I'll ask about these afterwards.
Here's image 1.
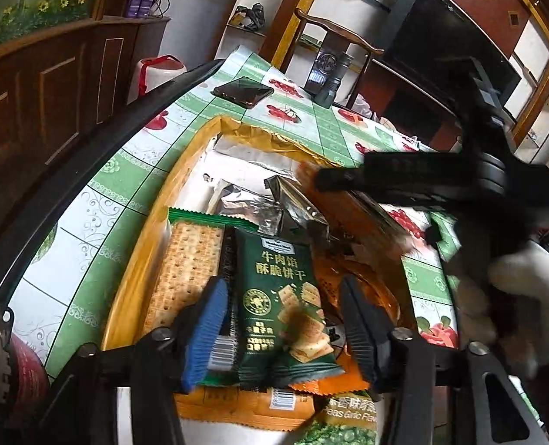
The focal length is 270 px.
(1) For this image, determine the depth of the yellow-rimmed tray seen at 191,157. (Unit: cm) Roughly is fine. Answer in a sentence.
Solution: The yellow-rimmed tray seen at 191,157 sits about 20 cm away.
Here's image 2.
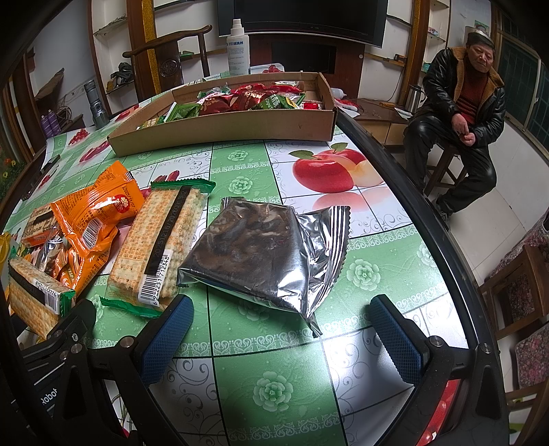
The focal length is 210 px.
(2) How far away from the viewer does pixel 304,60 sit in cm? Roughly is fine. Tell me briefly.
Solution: 118 cm or so.
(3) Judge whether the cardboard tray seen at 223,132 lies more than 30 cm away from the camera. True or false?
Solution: False
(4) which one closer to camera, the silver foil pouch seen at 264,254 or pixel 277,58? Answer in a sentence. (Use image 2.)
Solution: The nearer one is the silver foil pouch seen at 264,254.
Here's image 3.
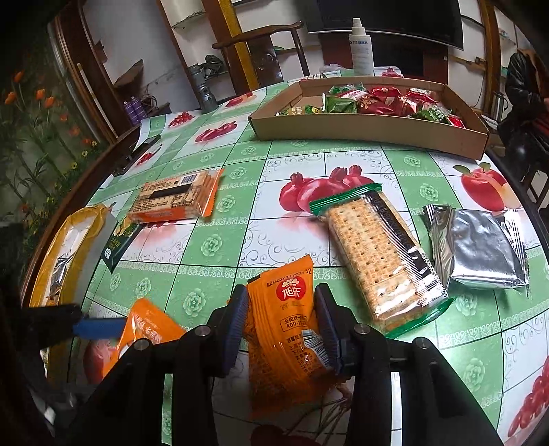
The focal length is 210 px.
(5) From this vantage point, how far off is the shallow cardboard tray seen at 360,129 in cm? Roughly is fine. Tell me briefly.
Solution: Roughly 20 cm from the viewpoint.
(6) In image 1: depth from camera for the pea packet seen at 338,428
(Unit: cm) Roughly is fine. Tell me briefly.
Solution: 12 cm or so.
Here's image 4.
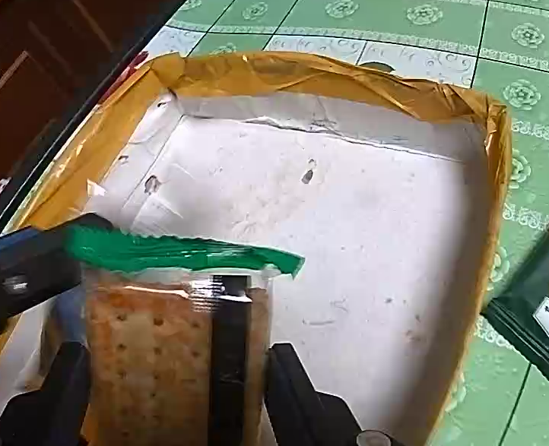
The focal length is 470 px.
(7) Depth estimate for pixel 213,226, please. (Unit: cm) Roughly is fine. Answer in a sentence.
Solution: The camera is 22 cm from pixel 213,226.
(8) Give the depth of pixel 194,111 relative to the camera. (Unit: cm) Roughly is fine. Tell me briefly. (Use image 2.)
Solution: About 22 cm.
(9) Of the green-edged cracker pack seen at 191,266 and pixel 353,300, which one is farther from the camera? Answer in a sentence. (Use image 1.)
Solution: The green-edged cracker pack seen at 191,266 is more distant.
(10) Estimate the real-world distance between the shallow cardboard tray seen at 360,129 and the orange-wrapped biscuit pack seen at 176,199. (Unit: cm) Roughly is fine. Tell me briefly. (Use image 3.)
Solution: Around 21 cm.
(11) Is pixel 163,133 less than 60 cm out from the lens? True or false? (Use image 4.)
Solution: True
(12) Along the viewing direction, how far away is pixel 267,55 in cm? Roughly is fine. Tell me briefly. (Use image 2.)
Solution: Close to 110 cm.
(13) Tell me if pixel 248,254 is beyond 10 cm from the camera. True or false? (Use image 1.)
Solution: True
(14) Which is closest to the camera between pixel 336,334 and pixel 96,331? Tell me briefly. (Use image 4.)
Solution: Pixel 96,331, by the look of it.
